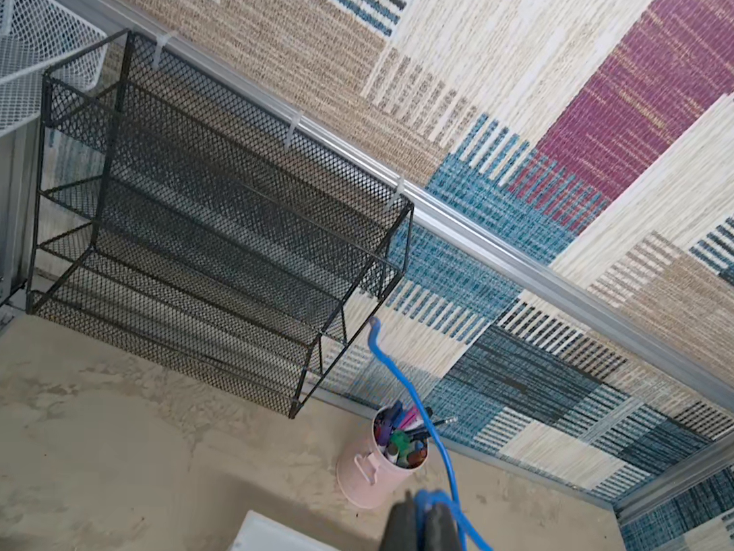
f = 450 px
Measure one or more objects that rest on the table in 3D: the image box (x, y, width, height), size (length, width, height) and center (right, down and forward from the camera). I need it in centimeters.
- pink pen cup: [336, 424, 91, 85]; [9.0, 2.7, 10.4]; [0.0, 26.9, 65.4] cm

